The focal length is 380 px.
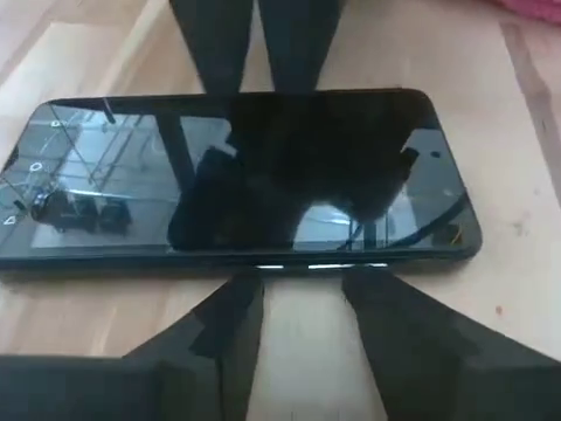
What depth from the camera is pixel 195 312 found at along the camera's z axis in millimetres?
73

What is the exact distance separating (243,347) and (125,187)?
72 millimetres

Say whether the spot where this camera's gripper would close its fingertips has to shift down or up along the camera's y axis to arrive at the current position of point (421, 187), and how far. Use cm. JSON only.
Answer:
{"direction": "up", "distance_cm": 2.6}

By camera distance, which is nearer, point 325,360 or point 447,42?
point 325,360

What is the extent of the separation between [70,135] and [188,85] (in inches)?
2.07

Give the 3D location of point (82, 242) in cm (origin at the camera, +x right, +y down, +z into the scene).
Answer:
(-5.7, 0.9, 10.7)

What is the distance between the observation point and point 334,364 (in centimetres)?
9.9

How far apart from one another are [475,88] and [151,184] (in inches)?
5.28

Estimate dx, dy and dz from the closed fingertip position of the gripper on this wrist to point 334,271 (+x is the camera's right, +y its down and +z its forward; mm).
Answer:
(8, -1, 2)

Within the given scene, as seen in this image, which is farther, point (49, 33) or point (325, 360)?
point (49, 33)

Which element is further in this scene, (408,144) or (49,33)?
(49,33)

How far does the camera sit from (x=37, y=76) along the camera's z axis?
0.541 ft

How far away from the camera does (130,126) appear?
0.13m

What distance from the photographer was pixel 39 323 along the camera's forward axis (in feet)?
0.34

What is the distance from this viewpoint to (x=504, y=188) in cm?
12.9

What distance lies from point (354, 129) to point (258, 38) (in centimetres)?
7.3

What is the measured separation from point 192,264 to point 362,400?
2.26 inches

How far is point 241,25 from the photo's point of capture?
110 millimetres

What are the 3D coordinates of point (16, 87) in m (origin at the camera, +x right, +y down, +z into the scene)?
(-0.114, -0.054, 0.161)

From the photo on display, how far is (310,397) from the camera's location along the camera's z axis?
0.09 m

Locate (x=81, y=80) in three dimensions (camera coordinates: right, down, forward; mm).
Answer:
(-87, -57, 163)

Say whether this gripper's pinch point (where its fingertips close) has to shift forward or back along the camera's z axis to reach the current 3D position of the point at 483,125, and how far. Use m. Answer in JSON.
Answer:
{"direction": "forward", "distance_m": 0.037}

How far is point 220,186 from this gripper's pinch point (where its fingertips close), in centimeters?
3.9

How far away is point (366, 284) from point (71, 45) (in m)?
0.18

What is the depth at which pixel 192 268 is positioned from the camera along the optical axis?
11.0cm

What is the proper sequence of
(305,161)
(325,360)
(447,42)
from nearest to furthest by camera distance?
(325,360) → (305,161) → (447,42)

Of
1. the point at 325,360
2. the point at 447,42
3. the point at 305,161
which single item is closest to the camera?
the point at 325,360
